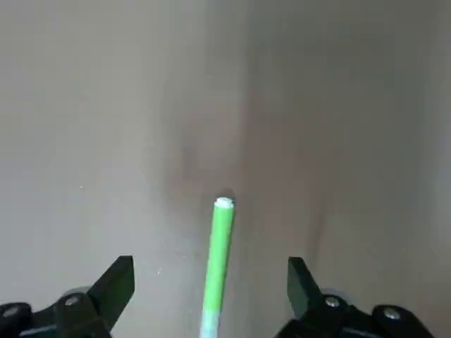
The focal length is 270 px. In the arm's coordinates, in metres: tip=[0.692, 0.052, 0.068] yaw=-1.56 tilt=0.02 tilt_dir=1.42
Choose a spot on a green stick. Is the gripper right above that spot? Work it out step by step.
Green stick: pixel (218, 260)
Going straight down, the gripper lands at: (217, 236)
Gap right in the picture ≈ 0.001 m
Gap up in the picture ≈ -0.018 m
Picture right, in the arm's axes = (cos(yaw), sin(yaw)) = (cos(-1.56), sin(-1.56)) = (0.011, -1.000)
Picture up, in the arm's axes = (-sin(yaw), cos(yaw)) = (1.000, 0.011)
Move = gap right × picture right + gap up × picture up = 0.001 × (0.011, -1.000) + (-0.018) × (1.000, 0.011) = (-0.018, -0.001) m
Goal = tip + move = (0.692, 0.052) + (-0.018, -0.001) = (0.674, 0.051) m
Distance to move = √((-0.018)² + (-0.001)²) = 0.018 m
Lined up (within 0.02 m)? 0.018 < 0.02, so yes
